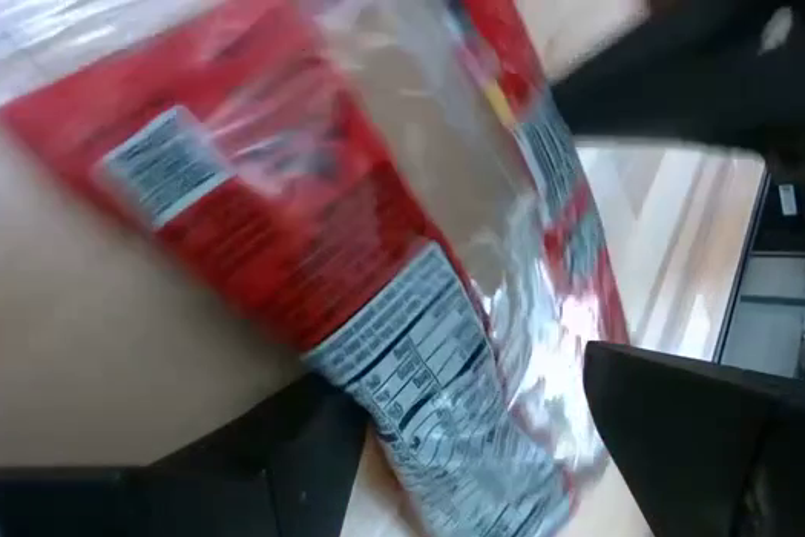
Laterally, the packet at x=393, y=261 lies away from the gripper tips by 16 mm to the left.
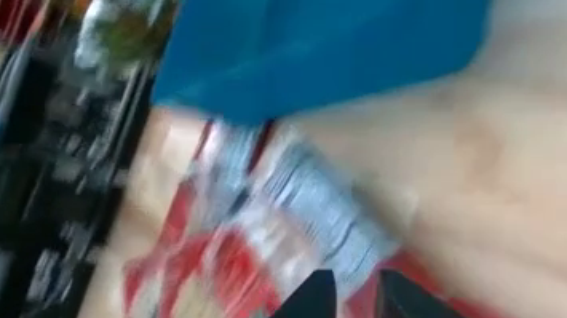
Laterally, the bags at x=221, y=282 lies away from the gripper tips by 59 mm to the left.
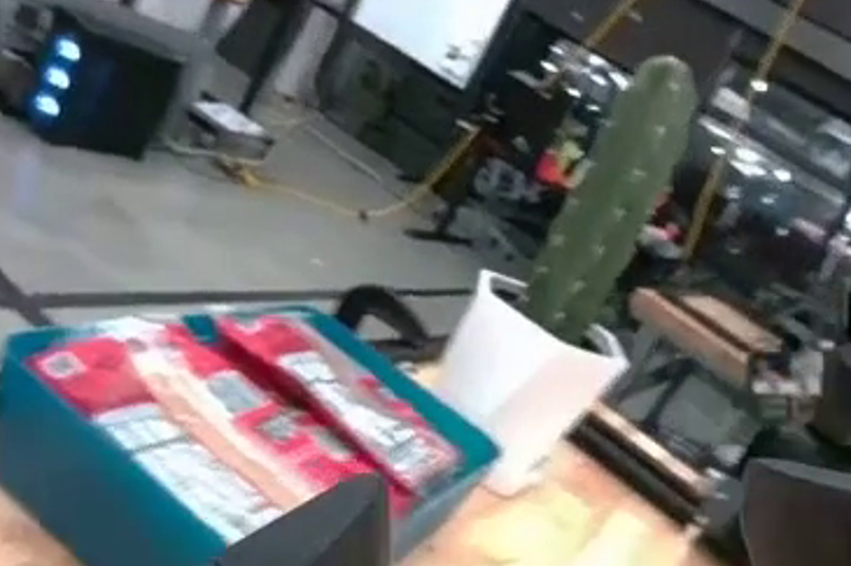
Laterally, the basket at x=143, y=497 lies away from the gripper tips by 167 mm to the left.
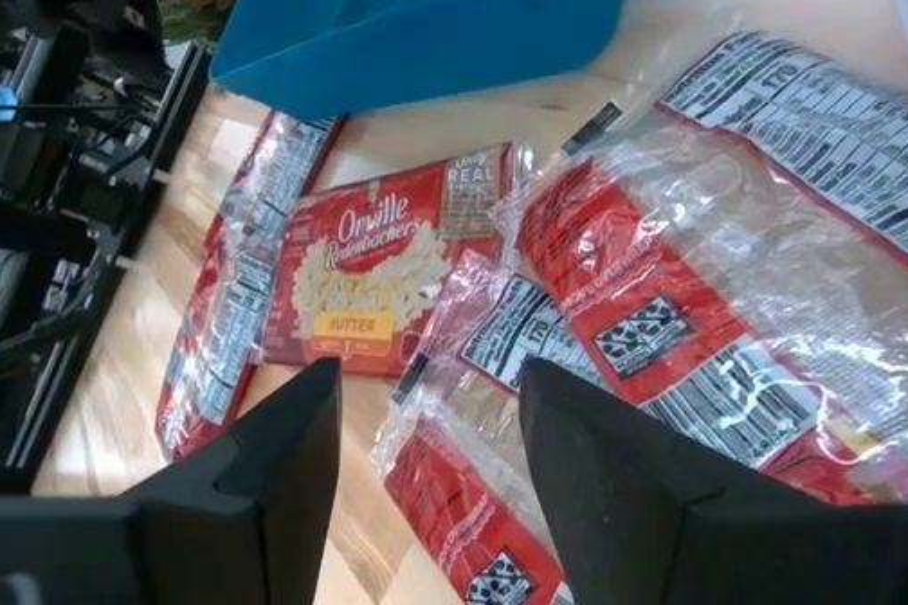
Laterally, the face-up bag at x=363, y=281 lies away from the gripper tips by 17 mm to the left.
